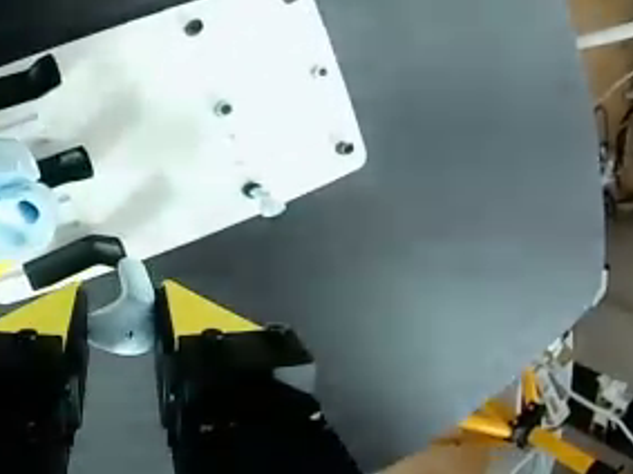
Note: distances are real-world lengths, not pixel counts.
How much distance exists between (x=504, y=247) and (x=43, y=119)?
447mm

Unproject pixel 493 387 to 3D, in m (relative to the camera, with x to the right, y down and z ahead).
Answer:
(0.226, 0.188, 0.530)

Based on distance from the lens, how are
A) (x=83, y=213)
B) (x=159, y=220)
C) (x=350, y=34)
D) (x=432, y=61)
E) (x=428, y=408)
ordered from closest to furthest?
(x=83, y=213), (x=159, y=220), (x=350, y=34), (x=432, y=61), (x=428, y=408)

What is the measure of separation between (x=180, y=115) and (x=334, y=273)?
177mm

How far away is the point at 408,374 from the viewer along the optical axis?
1.488 ft

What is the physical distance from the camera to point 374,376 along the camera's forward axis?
0.434 m

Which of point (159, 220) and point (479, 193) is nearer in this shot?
point (159, 220)

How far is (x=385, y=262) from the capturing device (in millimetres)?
410

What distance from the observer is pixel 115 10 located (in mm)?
275

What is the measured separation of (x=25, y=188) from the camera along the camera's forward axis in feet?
0.421

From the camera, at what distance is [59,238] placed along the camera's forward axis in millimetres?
285

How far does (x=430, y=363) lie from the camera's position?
0.464m

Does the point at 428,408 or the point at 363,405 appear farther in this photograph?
the point at 428,408

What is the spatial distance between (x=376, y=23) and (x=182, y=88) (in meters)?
0.177

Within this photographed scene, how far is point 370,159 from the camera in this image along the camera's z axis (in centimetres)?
38.4

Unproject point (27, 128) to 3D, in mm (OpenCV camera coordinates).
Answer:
(-185, -67, 260)

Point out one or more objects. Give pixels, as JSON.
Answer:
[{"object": "earbud", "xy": [117, 318]}]

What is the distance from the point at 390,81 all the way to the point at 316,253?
15.1cm
